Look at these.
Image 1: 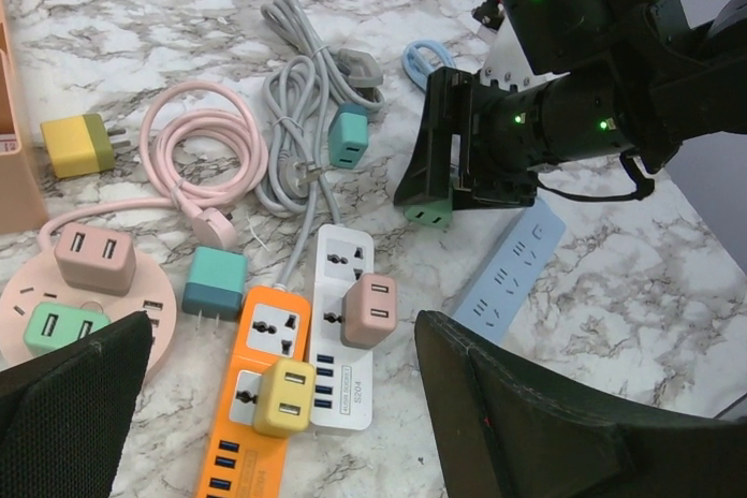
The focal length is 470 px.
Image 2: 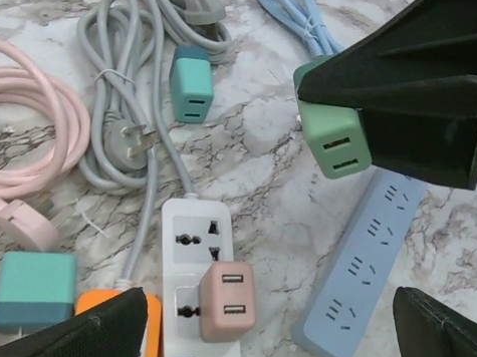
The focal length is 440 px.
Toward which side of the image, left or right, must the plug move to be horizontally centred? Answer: left
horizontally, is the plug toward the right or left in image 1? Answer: left
